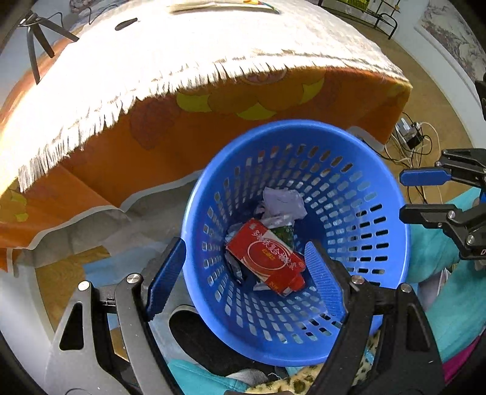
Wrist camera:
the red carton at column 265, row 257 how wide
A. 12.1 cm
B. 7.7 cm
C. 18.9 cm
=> B. 7.7 cm
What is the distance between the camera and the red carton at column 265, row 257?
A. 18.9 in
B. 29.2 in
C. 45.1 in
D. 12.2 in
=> D. 12.2 in
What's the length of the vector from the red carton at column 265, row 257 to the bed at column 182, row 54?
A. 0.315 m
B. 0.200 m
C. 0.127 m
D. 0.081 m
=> A. 0.315 m
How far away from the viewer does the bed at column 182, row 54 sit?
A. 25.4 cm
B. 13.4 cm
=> B. 13.4 cm
